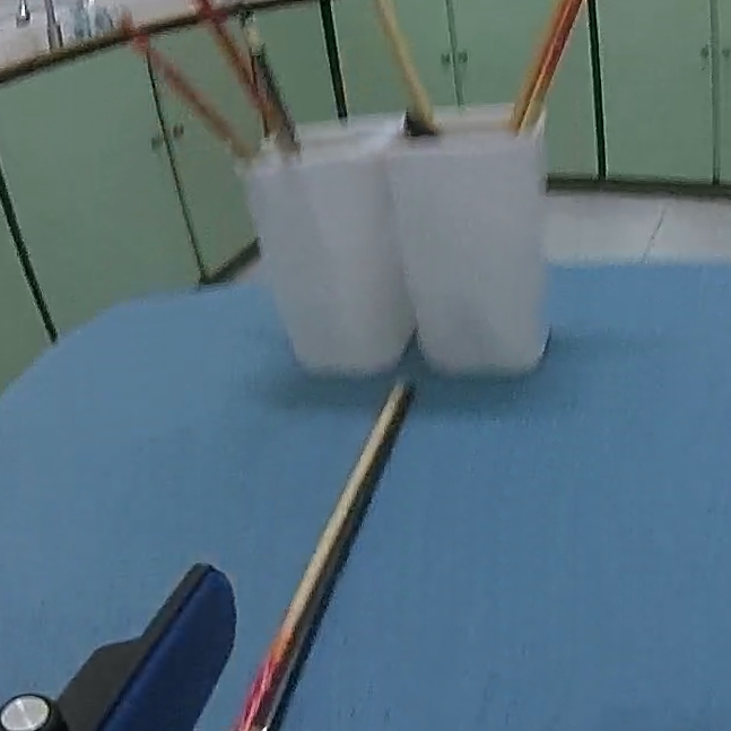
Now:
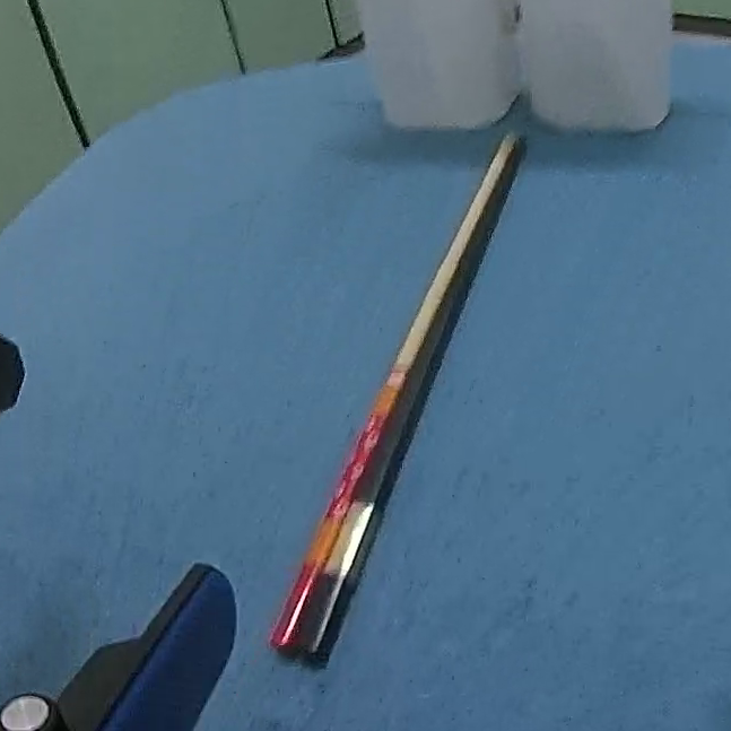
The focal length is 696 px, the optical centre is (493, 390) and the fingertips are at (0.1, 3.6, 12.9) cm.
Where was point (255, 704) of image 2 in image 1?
out of view
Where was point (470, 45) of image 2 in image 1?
[366, 296]
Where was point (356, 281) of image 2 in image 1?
[261, 529]
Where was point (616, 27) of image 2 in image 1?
[491, 283]
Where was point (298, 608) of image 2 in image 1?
out of view
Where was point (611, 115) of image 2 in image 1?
[493, 361]
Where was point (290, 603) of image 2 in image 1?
out of view
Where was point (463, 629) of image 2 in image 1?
out of view
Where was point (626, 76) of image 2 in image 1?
[503, 325]
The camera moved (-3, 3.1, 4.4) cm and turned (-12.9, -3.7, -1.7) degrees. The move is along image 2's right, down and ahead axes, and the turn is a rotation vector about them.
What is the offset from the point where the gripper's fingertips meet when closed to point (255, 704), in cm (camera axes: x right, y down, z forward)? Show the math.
Match in image 1: out of view, so can't triangulate
Estimated depth ≈ 13.8 cm
Right of the camera ≈ -5.3 cm
Down from the camera ≈ 7.1 cm
Offset = (right, down, depth) − fingertips = (-5.3, 7.1, 13.8) − (0.1, 3.6, 12.9) = (-5.4, 3.5, 0.9) cm
Between the fingers? no
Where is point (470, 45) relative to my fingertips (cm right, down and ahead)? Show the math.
Match in image 1: (366, 296)
Lens distortion: too large to triangulate
Estimated depth ≈ 29.1 cm
Right of the camera ≈ -1.0 cm
Down from the camera ≈ -15.8 cm
Offset = (right, down, depth) − fingertips = (-1.0, -15.8, 29.1) − (0.1, 3.6, 12.9) = (-1.1, -19.4, 16.2) cm
Between the fingers? no
